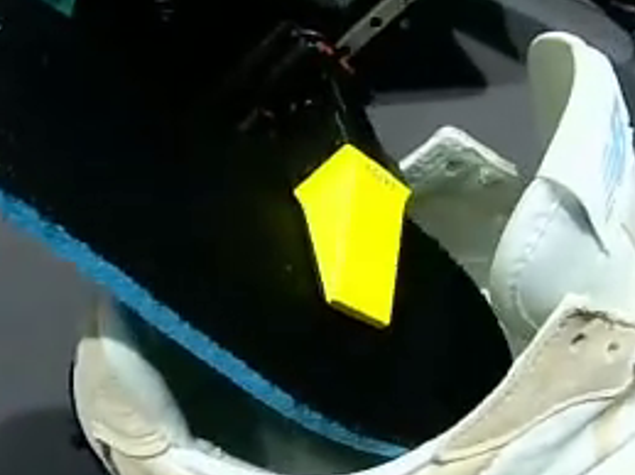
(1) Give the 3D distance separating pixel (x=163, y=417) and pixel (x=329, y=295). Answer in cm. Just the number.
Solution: 4.6
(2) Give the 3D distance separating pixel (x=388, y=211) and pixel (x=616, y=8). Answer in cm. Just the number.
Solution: 348.1
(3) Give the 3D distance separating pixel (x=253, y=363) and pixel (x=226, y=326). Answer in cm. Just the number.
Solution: 0.8
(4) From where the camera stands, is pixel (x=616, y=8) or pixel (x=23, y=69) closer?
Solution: pixel (x=23, y=69)
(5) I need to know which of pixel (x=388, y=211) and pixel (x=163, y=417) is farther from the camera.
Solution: pixel (x=388, y=211)
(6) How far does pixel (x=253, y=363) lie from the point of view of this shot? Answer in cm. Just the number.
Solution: 8.7
